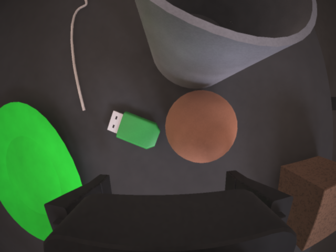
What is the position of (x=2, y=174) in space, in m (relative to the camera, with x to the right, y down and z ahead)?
(-0.253, 0.074, 0.158)

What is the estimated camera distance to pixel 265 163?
0.162 m

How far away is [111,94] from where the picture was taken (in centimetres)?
15.5

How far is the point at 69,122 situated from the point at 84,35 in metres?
0.097

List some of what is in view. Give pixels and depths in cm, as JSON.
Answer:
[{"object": "plate", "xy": [32, 167], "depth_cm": 16.0}, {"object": "plug", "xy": [134, 129], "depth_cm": 14.9}, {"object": "mug", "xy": [216, 46], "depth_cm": 4.9}, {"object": "box", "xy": [311, 199], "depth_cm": 10.5}, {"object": "ball", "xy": [201, 126], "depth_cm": 10.2}]

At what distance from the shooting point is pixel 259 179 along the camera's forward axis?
16.4 centimetres

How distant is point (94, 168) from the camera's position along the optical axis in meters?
0.163

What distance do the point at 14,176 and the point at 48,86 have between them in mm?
147

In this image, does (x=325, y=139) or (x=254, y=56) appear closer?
(x=254, y=56)

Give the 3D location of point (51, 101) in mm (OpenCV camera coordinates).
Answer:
(-132, -28, 156)

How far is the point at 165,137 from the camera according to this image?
159 mm

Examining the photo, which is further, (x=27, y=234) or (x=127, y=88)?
(x=27, y=234)

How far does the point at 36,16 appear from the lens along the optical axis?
14.4 centimetres

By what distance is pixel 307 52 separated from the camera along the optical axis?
14.8 centimetres

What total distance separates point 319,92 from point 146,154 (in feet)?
0.765

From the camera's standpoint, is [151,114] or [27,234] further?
[27,234]

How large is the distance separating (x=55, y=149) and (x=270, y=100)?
0.773 ft

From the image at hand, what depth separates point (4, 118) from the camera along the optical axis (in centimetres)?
14.3
